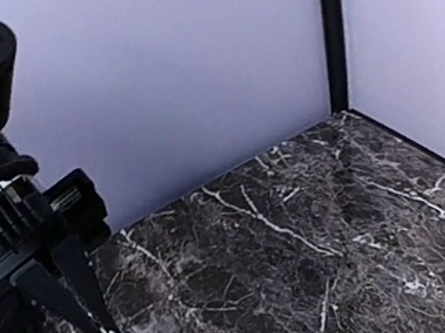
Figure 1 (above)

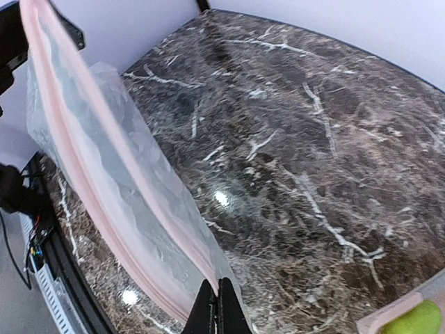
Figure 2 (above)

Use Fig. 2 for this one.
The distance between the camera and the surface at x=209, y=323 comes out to 6.2 cm.
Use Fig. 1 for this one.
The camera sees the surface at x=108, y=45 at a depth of 69.3 cm.
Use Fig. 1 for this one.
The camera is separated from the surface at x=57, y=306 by 24.5 cm.
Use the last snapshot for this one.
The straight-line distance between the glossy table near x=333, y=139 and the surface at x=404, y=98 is 18.0 cm.
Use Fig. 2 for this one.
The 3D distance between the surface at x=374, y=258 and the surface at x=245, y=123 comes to 29.1 cm.
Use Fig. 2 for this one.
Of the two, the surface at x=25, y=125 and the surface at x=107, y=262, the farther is the surface at x=25, y=125.
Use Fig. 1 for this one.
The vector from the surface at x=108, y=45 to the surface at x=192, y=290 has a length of 38.8 cm.
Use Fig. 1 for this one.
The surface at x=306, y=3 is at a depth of 86.0 cm.
